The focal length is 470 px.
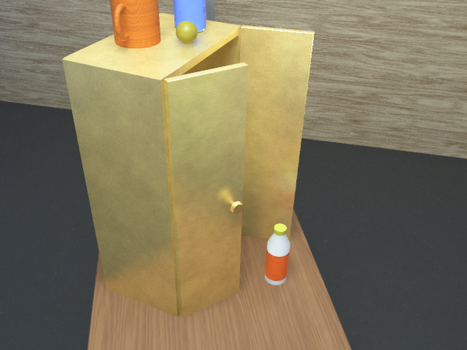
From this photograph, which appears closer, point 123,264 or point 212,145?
point 212,145

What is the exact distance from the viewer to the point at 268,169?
1212 mm

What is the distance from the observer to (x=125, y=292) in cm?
115.3

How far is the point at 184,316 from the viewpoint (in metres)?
1.112

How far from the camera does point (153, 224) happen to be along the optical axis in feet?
3.194

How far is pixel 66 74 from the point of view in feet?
2.809

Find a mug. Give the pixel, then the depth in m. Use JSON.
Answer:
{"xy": [136, 22], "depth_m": 0.870}

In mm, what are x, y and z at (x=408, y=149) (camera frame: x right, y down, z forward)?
(1335, -198, 3591)

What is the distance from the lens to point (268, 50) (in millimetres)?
1038

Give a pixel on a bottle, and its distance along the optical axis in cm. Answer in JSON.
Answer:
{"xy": [277, 256], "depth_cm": 114.6}

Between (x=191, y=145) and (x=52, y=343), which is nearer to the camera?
(x=191, y=145)

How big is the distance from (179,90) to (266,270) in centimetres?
58.7

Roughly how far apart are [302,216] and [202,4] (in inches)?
83.68

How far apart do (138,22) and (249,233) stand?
0.694 meters

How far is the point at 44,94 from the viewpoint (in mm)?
4034

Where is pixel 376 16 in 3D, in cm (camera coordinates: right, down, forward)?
(94.5, -105.1, 311.3)

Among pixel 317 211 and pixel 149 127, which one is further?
pixel 317 211

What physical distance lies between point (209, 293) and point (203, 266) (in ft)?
0.318

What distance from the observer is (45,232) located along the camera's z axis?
275.8 cm
